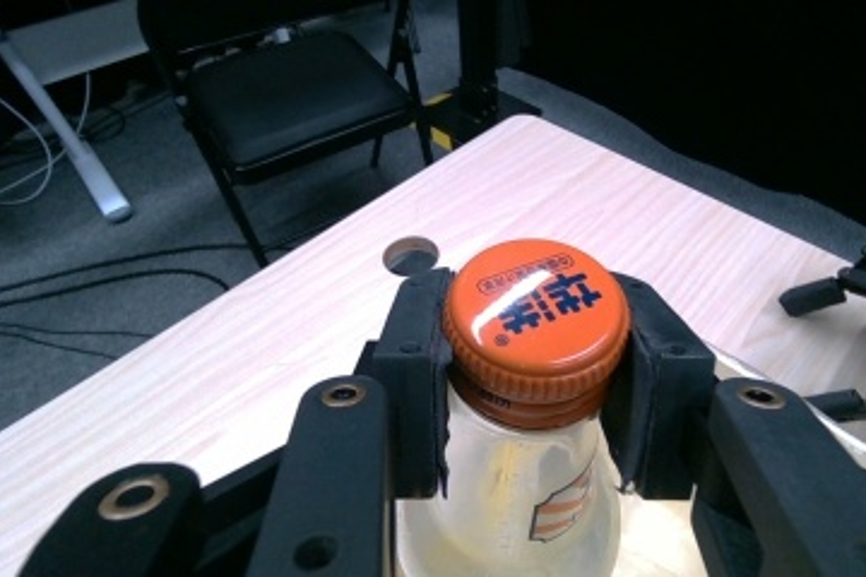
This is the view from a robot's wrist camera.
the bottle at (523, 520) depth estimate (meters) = 0.10
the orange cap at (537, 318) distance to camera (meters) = 0.08
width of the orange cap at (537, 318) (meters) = 0.03
